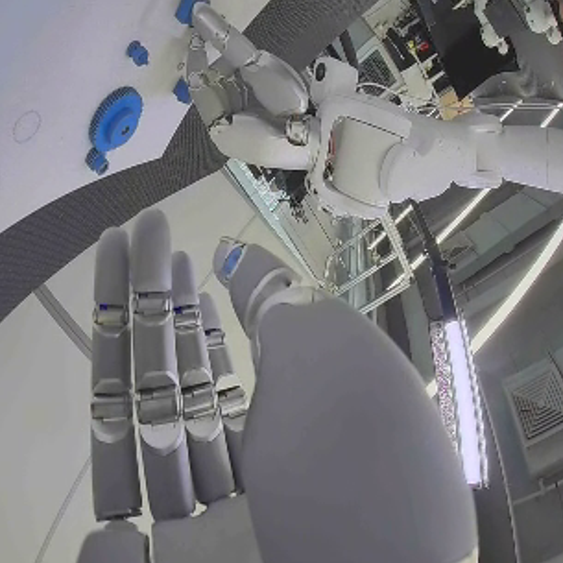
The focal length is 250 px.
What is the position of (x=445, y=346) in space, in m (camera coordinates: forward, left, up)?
(0.572, -0.441, -0.121)

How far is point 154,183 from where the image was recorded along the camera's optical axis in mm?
447

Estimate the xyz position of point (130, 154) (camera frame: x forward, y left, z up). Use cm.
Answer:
(29.8, 20.5, 15.0)

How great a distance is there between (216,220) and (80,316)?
0.82m

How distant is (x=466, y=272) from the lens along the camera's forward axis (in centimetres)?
291.9

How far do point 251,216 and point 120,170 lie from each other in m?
1.24

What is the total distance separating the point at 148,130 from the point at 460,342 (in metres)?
0.74

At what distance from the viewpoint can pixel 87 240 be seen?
0.34 meters

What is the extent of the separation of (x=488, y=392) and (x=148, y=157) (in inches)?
106.70

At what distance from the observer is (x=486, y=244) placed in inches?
106.09

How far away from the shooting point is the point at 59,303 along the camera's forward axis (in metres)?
0.88

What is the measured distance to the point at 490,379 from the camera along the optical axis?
1.77 metres

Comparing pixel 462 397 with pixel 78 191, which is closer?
pixel 78 191

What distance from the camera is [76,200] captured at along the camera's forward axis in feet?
0.82

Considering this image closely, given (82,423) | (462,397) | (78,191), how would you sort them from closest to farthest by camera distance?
(78,191)
(462,397)
(82,423)

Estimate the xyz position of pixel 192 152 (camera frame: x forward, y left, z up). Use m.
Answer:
(0.497, 0.184, 0.226)

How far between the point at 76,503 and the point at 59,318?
682mm

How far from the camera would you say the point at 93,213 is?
31.1 centimetres

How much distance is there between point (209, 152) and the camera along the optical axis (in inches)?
22.91

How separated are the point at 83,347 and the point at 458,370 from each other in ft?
4.69

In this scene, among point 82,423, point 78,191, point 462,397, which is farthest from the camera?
point 82,423

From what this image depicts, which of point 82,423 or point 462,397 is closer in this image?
point 462,397
